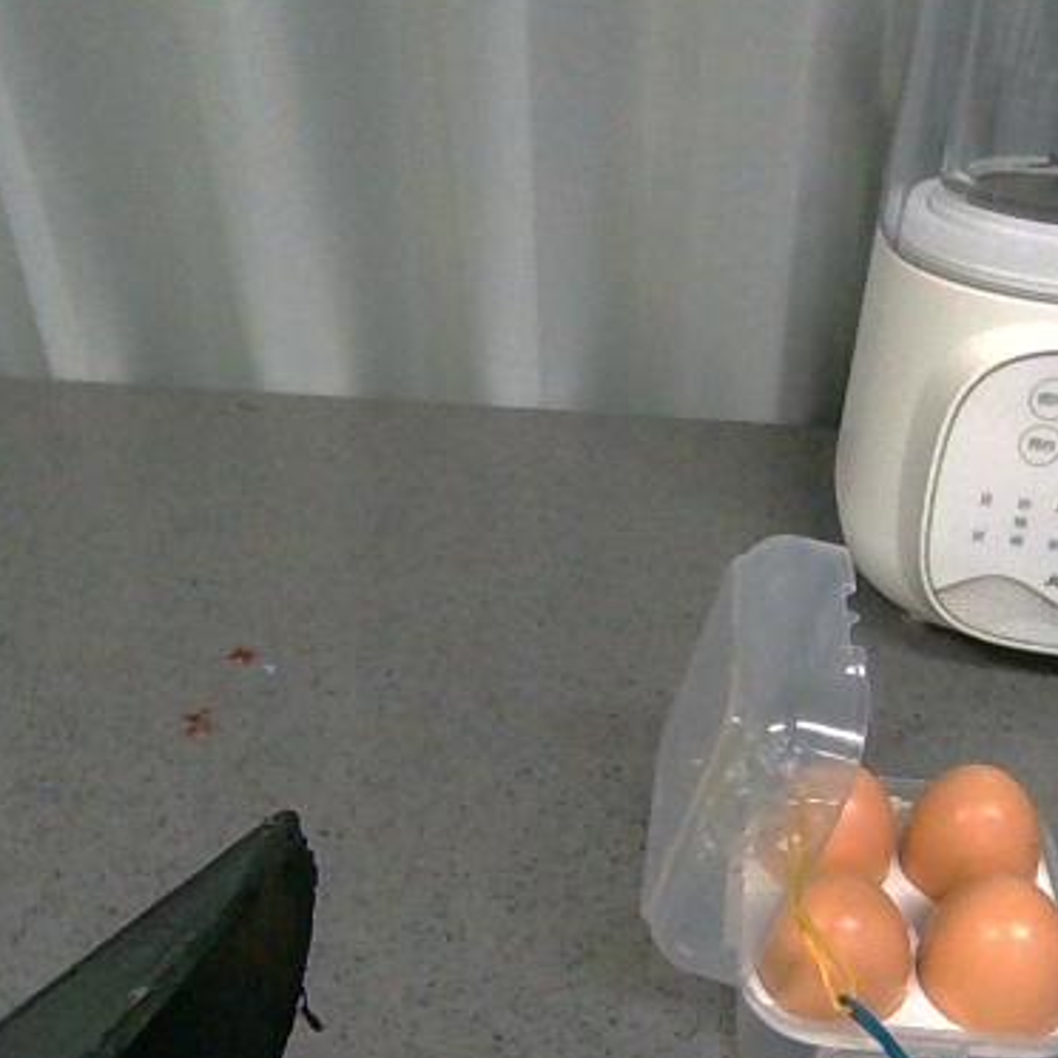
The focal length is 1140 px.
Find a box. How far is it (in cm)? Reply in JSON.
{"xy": [709, 891], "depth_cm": 28.4}
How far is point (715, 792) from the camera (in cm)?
26.5
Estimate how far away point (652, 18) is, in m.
0.617
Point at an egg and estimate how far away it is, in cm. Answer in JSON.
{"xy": [999, 962], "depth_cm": 30.2}
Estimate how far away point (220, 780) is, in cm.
42.4
